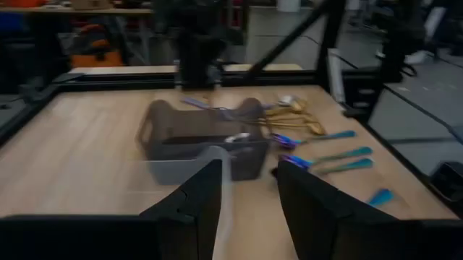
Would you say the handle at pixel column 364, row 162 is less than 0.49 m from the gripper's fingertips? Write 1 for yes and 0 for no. 1
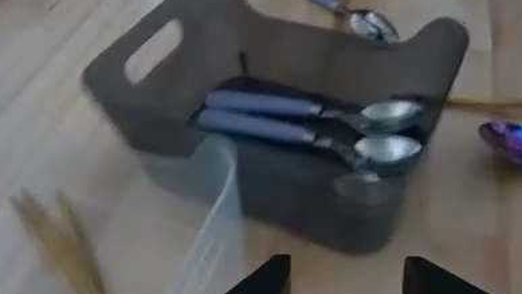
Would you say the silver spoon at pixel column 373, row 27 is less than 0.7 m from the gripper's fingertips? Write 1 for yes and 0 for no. 1
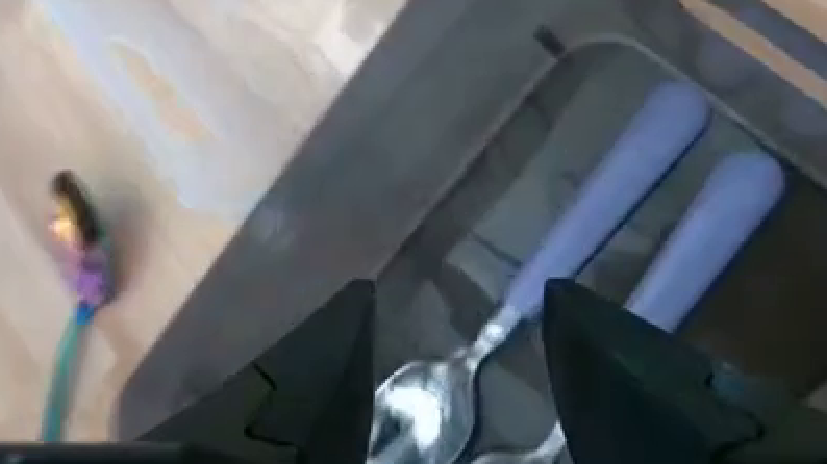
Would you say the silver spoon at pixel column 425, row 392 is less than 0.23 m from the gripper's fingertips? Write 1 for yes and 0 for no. 1
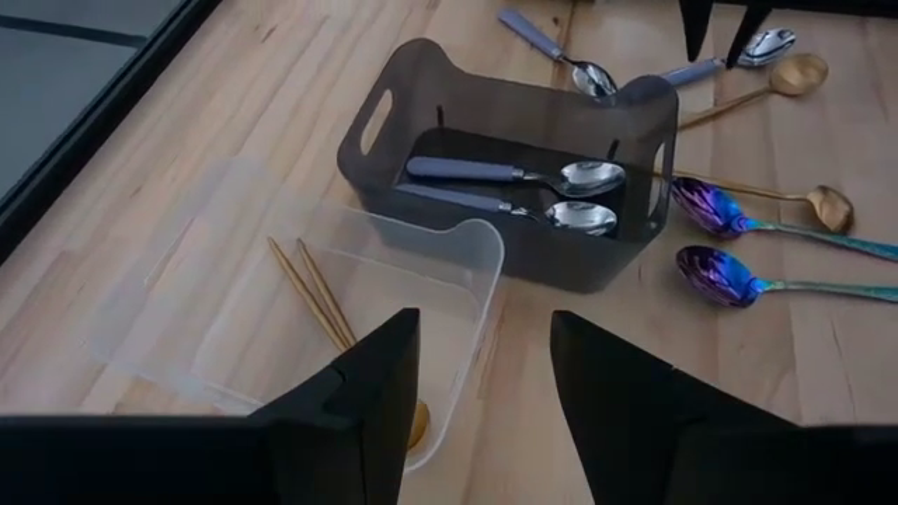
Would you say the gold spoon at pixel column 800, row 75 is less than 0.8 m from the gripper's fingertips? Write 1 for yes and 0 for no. 1
